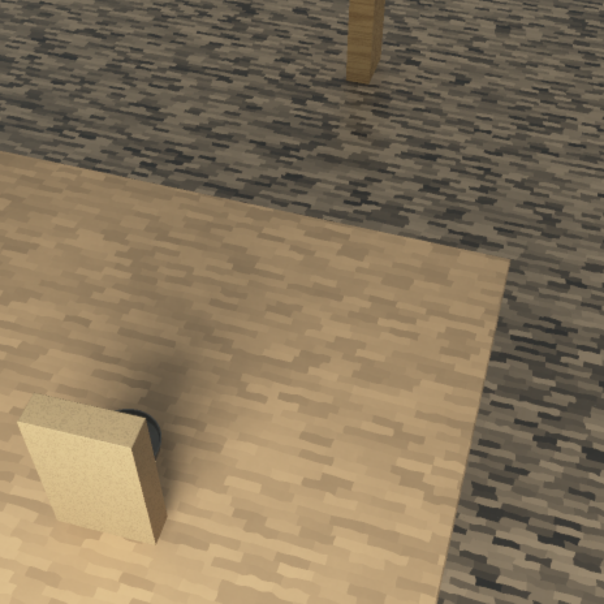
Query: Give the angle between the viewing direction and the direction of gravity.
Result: 42°.
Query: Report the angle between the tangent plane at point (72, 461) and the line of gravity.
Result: 0°.
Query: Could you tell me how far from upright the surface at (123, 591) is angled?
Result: 90°.
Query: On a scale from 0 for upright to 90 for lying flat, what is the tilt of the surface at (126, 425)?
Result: 90°.
